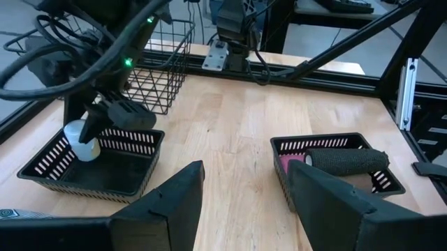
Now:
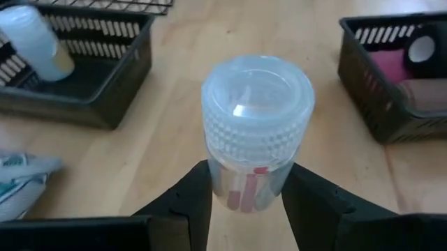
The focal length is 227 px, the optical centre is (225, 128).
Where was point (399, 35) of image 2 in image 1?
[305, 145]
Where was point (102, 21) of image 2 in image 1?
[130, 133]
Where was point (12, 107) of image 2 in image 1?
[75, 191]
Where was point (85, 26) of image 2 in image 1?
[119, 134]
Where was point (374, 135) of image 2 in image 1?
[289, 207]
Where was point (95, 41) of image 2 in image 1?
[122, 142]
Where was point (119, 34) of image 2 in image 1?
[140, 140]
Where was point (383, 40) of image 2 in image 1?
[297, 148]
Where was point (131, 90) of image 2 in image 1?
[148, 178]
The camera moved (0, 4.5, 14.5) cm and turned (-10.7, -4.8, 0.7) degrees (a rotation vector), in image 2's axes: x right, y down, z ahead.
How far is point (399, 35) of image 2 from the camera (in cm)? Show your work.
In image 1: (305, 145)
Lens distortion: small
With the camera's turn undone = (305, 145) rotated by (10.7, 4.8, -0.7) degrees = (327, 101)
Disparity in x = 327 - 399 = -72 px
Pixels from centre = 327 - 225 = 102 px
Depth = (focal length * move right - pixels from centre * move ahead) / disparity = (227 * 0 - 102 * 14.5) / (-72) = (0 - 1479) / (-72) = -1479 / (-72) = 20.5 cm
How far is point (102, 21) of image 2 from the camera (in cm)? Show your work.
In image 1: (130, 133)
Lens distortion: small
With the camera's turn undone = (130, 133) rotated by (10.7, 4.8, -0.7) degrees = (150, 92)
Disparity in y = 92 - 21 = 71 px
Pixels from centre = 92 - 128 = -36 px
Depth = (focal length * move down - pixels from centre * move ahead) / disparity = (227 * 4.5 - (-36) * 14.5) / 71 = (1021.5 - (-522)) / 71 = 1543.5 / 71 = 21.7 cm
